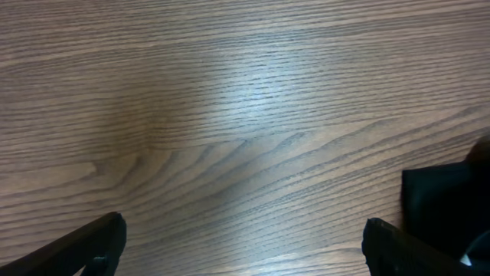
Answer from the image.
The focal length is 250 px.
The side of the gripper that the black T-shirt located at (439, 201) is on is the right.
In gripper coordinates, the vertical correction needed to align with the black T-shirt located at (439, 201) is 9.9 cm down.
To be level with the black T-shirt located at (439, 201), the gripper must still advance 13.1 cm.
